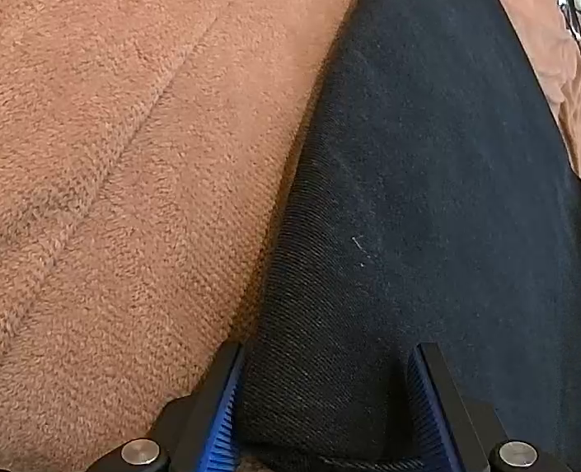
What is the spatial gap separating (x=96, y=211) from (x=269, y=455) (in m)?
0.07

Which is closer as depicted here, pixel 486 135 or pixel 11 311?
pixel 11 311

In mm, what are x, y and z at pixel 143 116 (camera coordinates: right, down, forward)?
(-32, -26, 104)

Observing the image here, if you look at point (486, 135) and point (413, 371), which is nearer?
point (413, 371)

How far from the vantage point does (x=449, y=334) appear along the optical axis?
0.15m

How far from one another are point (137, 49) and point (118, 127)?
0.78 inches

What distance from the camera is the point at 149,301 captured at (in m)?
0.10

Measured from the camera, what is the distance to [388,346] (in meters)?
0.13

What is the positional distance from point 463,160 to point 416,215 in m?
0.05

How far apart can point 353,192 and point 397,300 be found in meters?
0.03

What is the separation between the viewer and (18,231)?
8.1 centimetres

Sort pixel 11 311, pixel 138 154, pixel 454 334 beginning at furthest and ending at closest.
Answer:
pixel 454 334, pixel 138 154, pixel 11 311

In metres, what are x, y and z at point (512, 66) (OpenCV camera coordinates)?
(0.129, -0.099, 0.264)

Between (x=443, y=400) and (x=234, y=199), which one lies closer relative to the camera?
(x=443, y=400)

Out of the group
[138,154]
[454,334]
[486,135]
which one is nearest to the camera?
[138,154]

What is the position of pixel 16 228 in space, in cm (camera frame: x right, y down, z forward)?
(-4.9, -0.1, 8.0)

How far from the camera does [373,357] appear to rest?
0.12 metres

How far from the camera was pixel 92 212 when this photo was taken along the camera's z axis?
3.69 inches

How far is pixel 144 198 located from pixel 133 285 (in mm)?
18

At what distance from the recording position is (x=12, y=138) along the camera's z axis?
8.1 centimetres

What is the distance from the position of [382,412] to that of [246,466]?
0.118ft

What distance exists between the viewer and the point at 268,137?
13.4cm

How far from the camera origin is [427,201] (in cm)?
16.1
